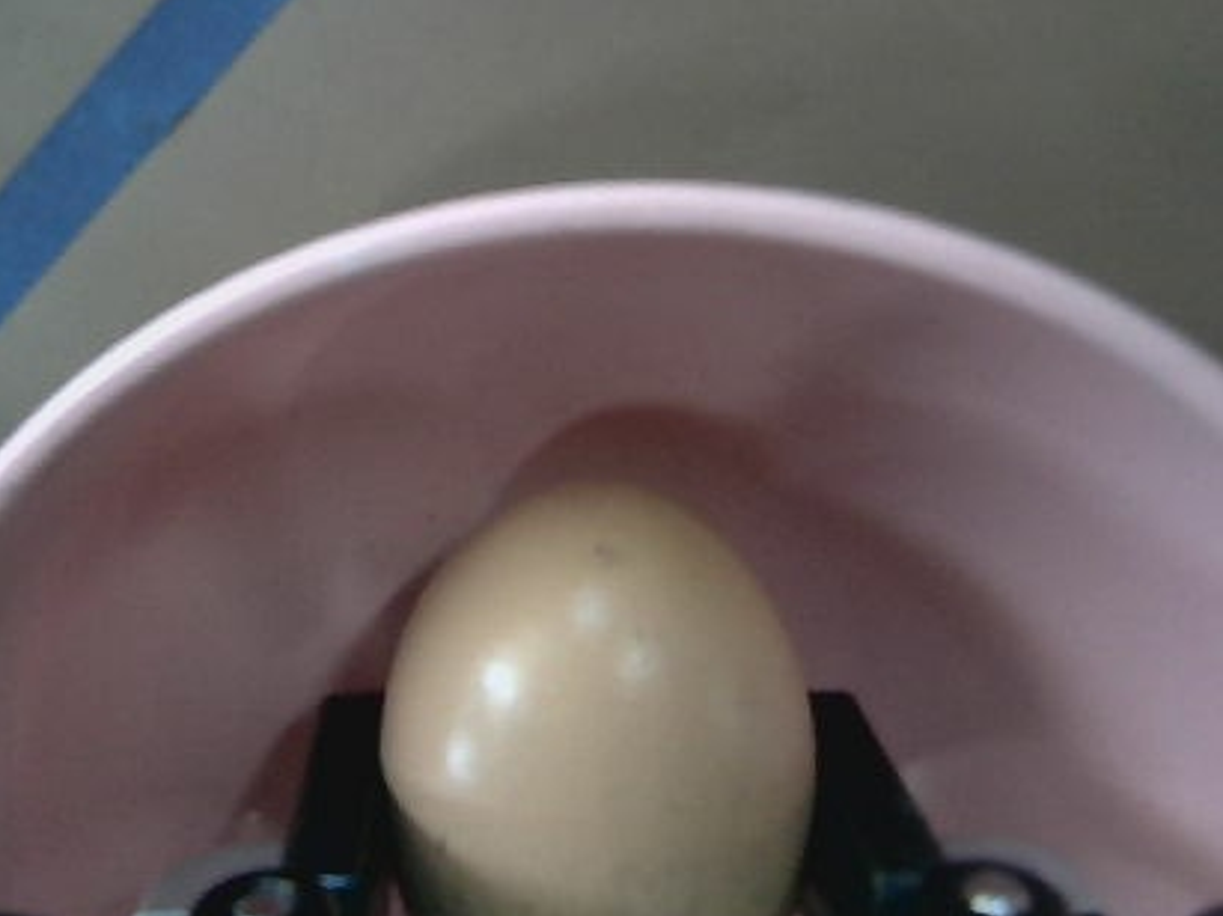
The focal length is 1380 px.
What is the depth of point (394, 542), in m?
0.157
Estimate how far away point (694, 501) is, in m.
0.157
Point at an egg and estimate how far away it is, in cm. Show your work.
Pixel: (599, 730)
Edges: (382, 737), (810, 737)
Apparent span = 810 - 382 = 428 px
Physical span ≈ 4.2 cm
Distance from the camera = focal length * physical span / apparent span = 1380 * 4.2 / 428 = 13.5 cm
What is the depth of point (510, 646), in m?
0.131
